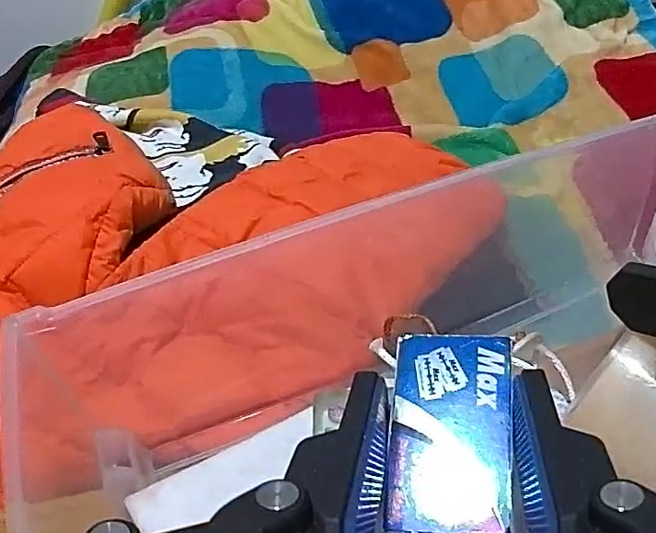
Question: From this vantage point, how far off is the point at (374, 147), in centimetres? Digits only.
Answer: 37.0

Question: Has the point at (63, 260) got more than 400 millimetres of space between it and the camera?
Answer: nope

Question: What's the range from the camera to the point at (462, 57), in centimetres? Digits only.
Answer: 58.9

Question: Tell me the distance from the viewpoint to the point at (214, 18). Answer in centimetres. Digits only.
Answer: 64.0

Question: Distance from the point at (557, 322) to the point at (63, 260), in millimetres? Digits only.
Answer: 229

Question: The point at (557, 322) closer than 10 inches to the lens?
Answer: yep

